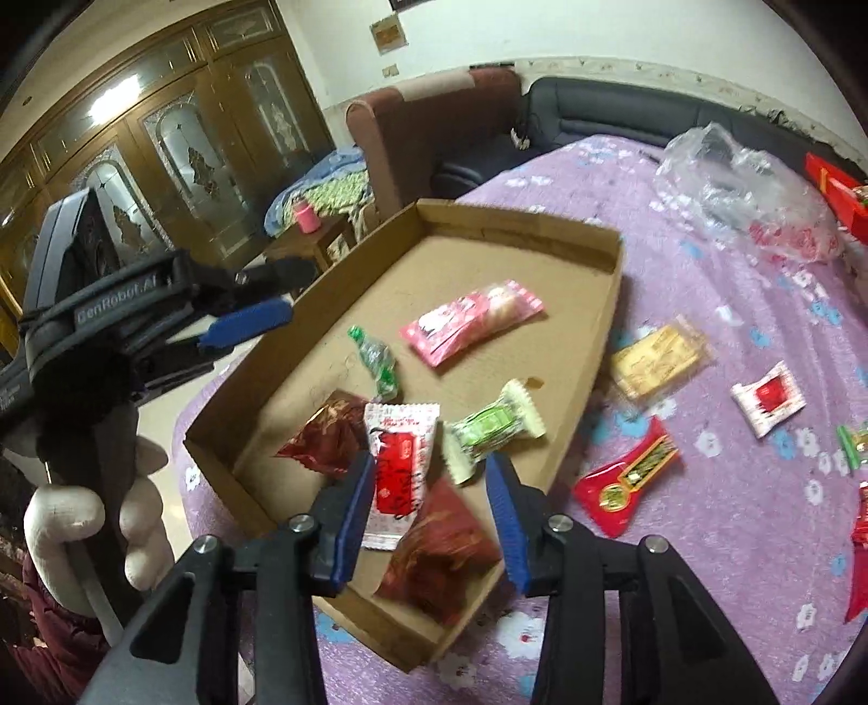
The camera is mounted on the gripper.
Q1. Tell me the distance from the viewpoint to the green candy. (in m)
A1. Around 0.202 m

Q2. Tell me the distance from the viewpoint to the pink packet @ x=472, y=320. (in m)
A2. Around 0.211 m

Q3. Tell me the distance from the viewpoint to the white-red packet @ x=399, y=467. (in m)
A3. Around 0.156 m

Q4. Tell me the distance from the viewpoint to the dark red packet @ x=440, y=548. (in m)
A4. Around 0.124 m

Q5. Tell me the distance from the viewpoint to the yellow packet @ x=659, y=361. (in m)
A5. Around 0.171 m

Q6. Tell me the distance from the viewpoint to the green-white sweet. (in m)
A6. Around 0.163 m

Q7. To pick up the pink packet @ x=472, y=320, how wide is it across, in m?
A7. Around 0.032 m

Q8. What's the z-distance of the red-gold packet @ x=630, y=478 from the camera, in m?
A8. Around 0.134 m

